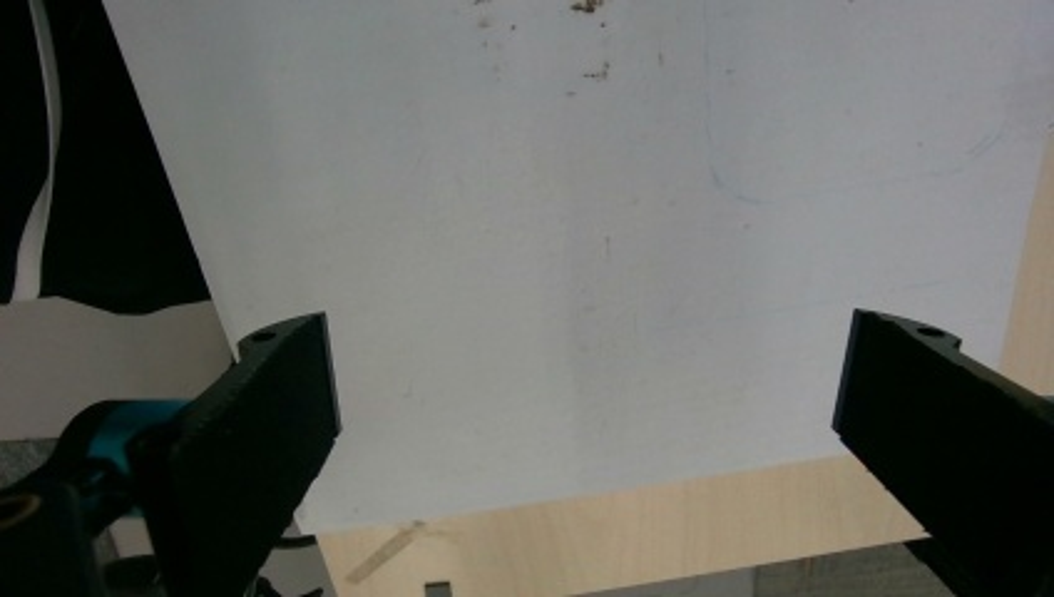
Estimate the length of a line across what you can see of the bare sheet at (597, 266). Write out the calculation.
Actual size ≈ 50.5 cm
Edges: (202, 266), (1015, 266)
Apparent size = 1015 − 202 = 813 px
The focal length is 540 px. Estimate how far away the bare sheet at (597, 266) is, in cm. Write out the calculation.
Distance from the camera = focal length × actual size / apparent size = 540 × 50.5 / 813 = 33.5 cm
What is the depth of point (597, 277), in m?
0.33
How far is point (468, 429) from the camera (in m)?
0.36
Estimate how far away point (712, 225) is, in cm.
32.3
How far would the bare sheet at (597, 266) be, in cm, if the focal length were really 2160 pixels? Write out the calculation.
Distance from the camera = focal length × actual size / apparent size = 2160 × 50.5 / 813 = 134.2 cm
